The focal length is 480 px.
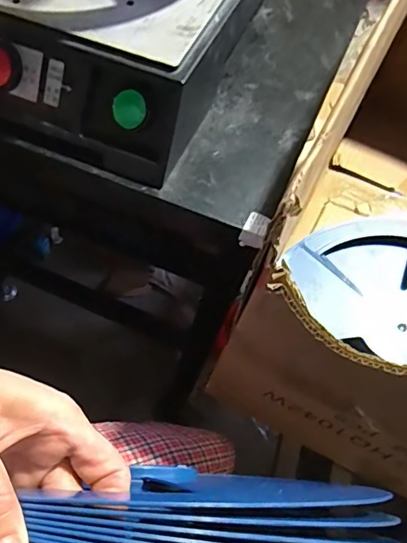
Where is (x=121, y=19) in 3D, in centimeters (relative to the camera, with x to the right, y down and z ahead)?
(-8.7, -23.8, 49.7)

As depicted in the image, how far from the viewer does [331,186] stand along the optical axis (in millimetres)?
878

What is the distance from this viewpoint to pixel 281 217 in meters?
0.364

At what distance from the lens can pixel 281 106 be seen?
1.969 ft

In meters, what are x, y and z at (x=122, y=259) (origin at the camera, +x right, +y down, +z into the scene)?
(-0.219, -0.022, 1.221)

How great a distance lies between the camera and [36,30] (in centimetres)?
47.5

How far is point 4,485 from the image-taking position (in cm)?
15.4

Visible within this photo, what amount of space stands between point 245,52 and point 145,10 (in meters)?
0.176

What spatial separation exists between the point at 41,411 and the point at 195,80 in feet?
1.277

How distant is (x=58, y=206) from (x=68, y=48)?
1.488ft

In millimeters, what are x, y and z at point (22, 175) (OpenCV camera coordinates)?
(-312, -158, 795)

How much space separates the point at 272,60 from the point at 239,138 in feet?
0.476

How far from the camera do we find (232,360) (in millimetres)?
533

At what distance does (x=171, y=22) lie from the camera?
1.636ft

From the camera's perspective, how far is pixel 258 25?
0.694 meters

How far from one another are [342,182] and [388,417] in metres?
0.513

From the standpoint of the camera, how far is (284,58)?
2.146 ft
